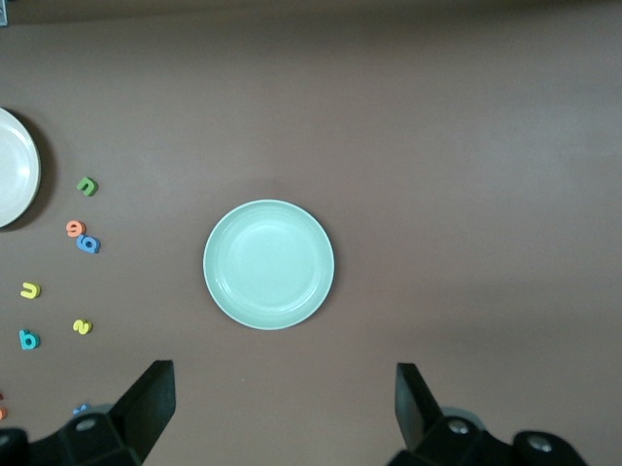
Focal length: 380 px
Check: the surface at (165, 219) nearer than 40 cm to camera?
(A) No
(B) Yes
(A)
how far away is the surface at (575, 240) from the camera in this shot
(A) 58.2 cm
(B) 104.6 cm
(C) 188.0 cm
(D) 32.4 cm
(A)
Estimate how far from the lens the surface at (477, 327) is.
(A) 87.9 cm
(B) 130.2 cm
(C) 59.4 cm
(C)
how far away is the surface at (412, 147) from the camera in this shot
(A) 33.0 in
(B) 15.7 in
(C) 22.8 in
(C)
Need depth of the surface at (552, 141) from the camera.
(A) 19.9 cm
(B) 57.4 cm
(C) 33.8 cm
(B)
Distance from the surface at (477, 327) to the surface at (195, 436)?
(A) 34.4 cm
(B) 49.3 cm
(B)
